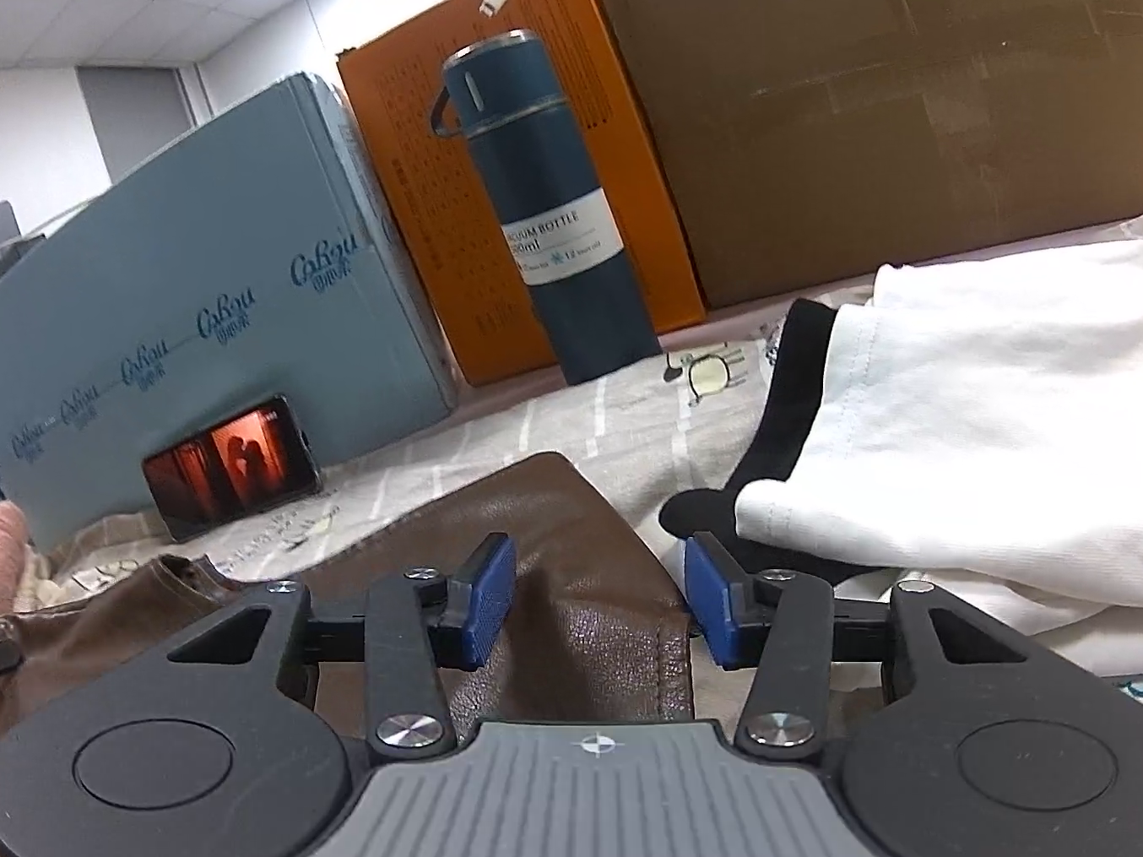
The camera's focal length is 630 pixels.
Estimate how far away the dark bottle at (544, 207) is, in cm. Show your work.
Physical size ≈ 6.3 cm
Edge pixels: (500, 226), (600, 184)
Size in the image = √((600 - 500)² + (226 - 184)²) = 108 px
Distance from the camera = focal length × physical size / size in the image = 630 × 6.3 / 108 = 36.8 cm
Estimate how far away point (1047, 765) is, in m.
0.043
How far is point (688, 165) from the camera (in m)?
0.396
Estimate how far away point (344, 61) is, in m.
0.380
